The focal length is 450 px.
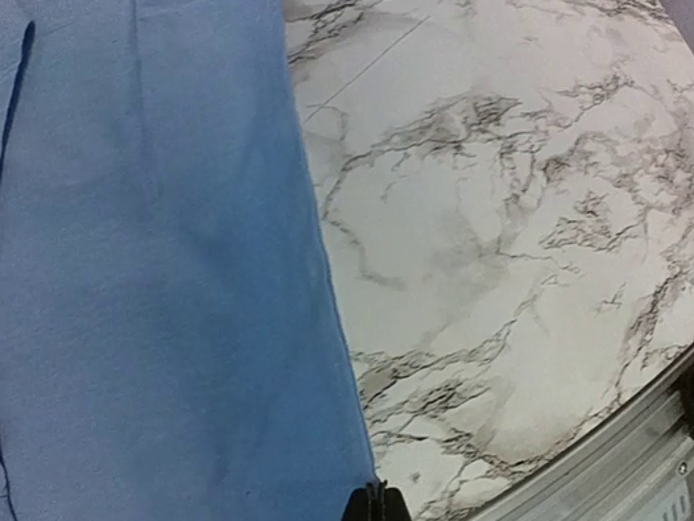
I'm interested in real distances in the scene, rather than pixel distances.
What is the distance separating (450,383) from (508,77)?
0.676 feet

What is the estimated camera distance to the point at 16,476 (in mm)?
167

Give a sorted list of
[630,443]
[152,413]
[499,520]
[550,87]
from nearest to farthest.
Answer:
[152,413] < [499,520] < [630,443] < [550,87]

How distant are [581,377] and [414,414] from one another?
0.360 feet

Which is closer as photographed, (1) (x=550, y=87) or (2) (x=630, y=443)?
(2) (x=630, y=443)

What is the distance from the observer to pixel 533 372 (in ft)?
0.761

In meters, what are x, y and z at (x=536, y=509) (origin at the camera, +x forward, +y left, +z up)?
(0.216, -0.110, -0.146)

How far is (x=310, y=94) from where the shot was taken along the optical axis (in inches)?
9.58

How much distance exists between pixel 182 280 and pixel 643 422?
0.981 feet

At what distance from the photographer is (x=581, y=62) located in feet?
0.974

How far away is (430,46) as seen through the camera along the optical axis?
0.268 metres

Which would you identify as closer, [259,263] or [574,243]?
[259,263]

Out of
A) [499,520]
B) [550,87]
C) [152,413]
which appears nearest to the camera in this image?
[152,413]

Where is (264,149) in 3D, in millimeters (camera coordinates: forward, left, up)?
(227, 44, 58)

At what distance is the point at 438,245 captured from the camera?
0.237 metres

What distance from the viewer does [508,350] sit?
0.232 meters

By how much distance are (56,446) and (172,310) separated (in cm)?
9.4

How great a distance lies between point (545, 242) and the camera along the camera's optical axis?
251 millimetres

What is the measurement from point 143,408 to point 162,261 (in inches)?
2.80

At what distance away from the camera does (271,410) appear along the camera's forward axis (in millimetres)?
200

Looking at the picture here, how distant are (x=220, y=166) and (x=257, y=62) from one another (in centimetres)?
7.0

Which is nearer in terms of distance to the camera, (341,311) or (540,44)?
(341,311)

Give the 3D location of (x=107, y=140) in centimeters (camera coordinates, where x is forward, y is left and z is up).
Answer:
(21.2, 13.0, 6.5)
